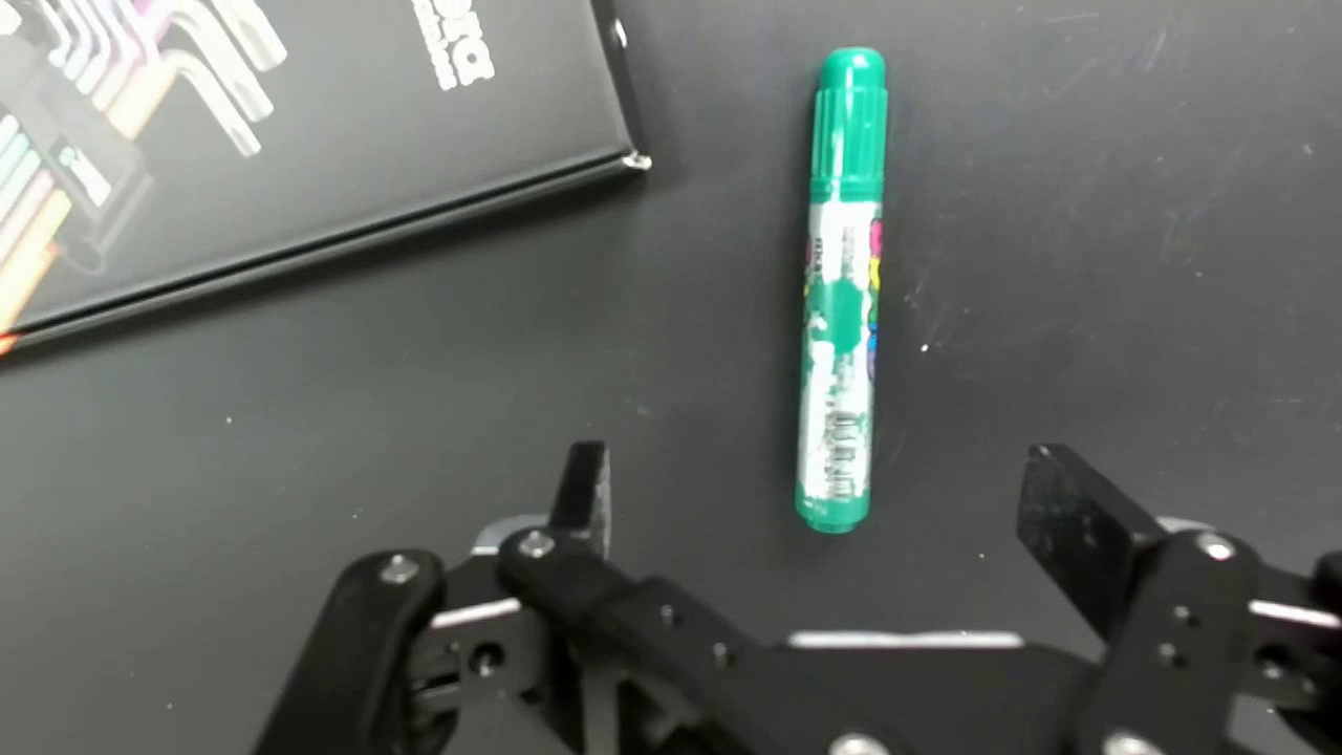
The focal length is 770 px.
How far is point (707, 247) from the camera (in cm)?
20.1
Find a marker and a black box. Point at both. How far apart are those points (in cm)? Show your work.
Marker: pixel (841, 316), depth ≈ 18.7 cm
Black box: pixel (367, 158), depth ≈ 16.6 cm
Gap across the image ≈ 11.1 cm
Depth gap = 18.7 - 16.6 = 2.1 cm
Straight-line distance = √(gap across the image² + depth gap²) = √(11.1² + 2.1²) = 11.3 cm
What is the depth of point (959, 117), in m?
0.188
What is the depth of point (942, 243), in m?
0.197
